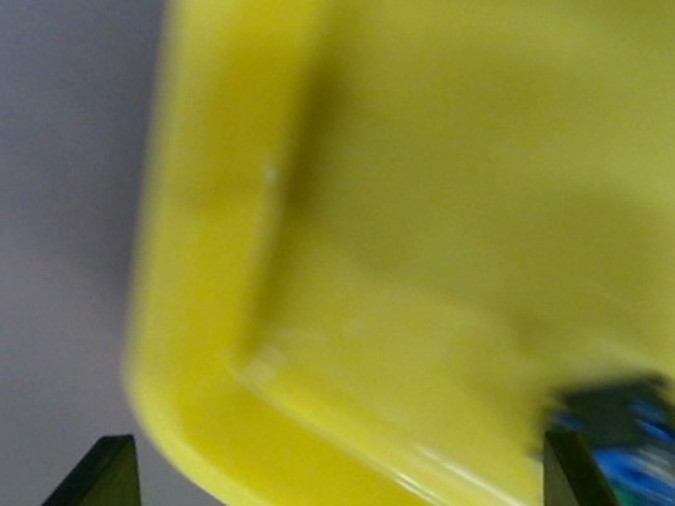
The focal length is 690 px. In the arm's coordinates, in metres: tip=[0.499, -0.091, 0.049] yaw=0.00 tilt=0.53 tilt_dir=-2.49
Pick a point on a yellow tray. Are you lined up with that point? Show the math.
Yellow tray: pixel (554, 82)
Spot straight below the gripper: (425, 322)
Gap right in the picture ≈ 0.031 m
Gap up in the picture ≈ 0.078 m
Picture right, in the arm's axes = (cos(yaw), sin(yaw)) = (cos(0.00), sin(0.00)) = (1.000, 0.000)
Picture up, in the arm's axes = (-sin(yaw), cos(yaw)) = (0.000, 1.000)
Move = gap right · picture right + gap up · picture up = 0.031 · (1.000, 0.000) + 0.078 · (0.000, 1.000) = (0.031, 0.078) m
Target = tip + move = (0.499, -0.091) + (0.031, 0.078) = (0.530, -0.013) m
Length of the move = √(0.031² + 0.078²) = 0.084 m
Lined up (within 0.02 m)? 0.084 ≥ 0.02, so no
